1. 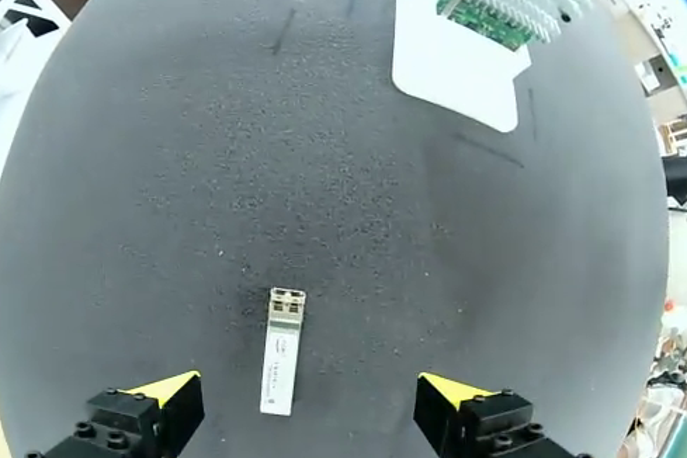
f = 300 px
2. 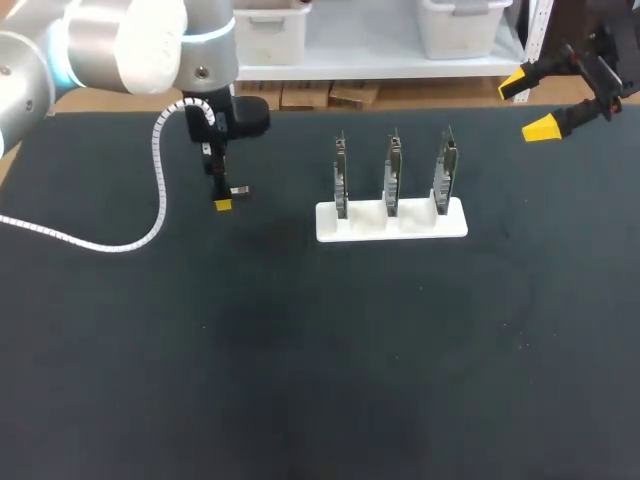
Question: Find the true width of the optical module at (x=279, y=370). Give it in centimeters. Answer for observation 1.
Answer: 1.5 centimeters

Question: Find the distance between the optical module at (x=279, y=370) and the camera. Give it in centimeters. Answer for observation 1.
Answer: 12.4 centimeters

